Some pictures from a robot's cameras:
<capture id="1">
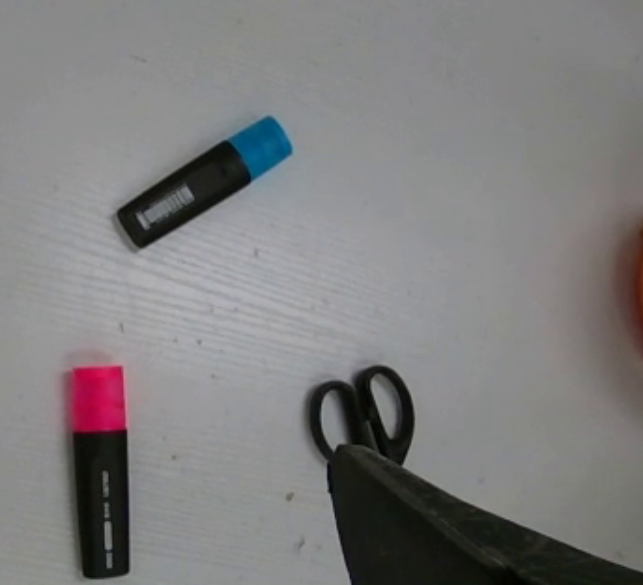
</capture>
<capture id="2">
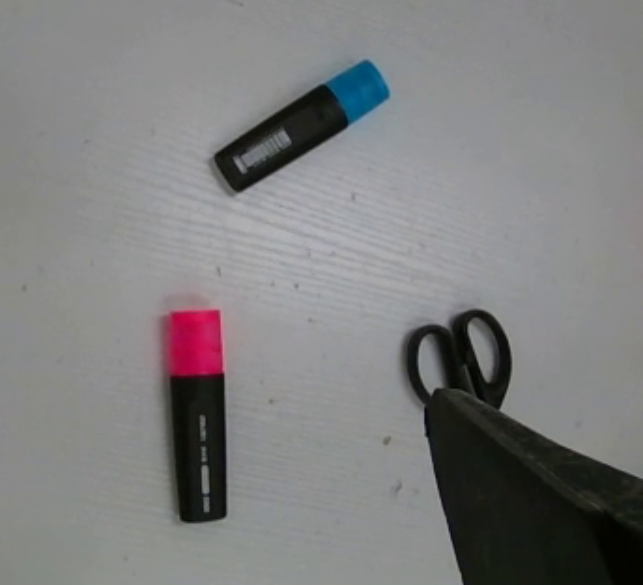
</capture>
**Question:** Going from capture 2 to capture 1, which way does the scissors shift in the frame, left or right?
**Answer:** left

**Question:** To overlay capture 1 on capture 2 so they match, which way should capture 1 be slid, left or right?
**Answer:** right

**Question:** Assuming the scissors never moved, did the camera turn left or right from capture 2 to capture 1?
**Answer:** right

